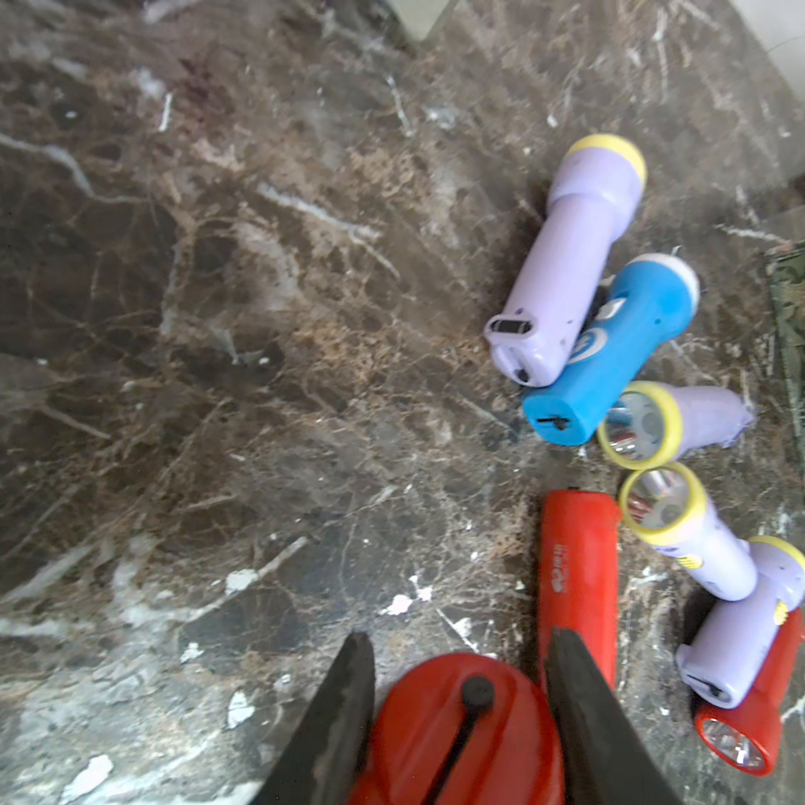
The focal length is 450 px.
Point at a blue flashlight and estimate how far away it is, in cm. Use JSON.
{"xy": [647, 314], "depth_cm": 23.4}
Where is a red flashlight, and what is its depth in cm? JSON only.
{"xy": [580, 515], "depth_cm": 20.9}
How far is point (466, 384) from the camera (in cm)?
21.1
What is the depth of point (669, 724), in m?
0.291
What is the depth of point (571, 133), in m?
0.268
